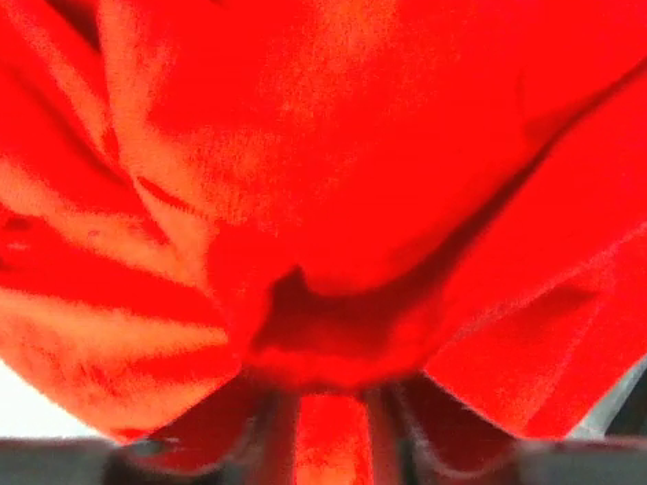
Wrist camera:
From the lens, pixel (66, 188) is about 12 cm away.
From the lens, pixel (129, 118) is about 11 cm away.
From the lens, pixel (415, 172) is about 12 cm away.
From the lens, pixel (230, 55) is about 11 cm away.
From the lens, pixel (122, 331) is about 14 cm away.
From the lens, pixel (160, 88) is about 11 cm away.
